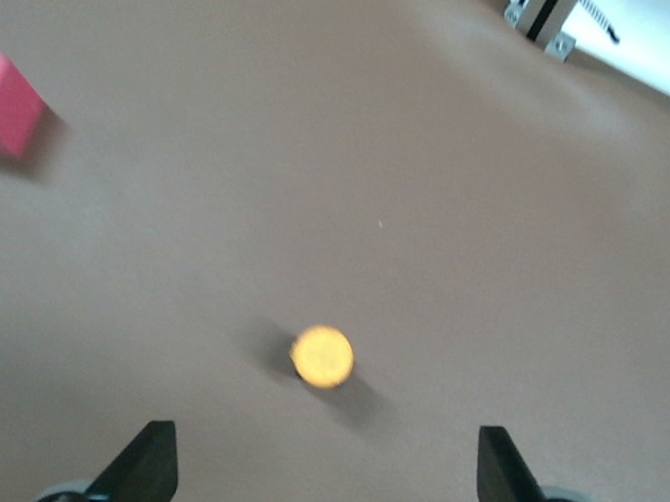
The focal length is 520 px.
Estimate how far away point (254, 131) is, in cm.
46.4
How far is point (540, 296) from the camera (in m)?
0.440
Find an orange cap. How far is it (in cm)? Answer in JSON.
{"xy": [323, 355], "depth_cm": 33.1}
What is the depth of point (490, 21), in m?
0.526
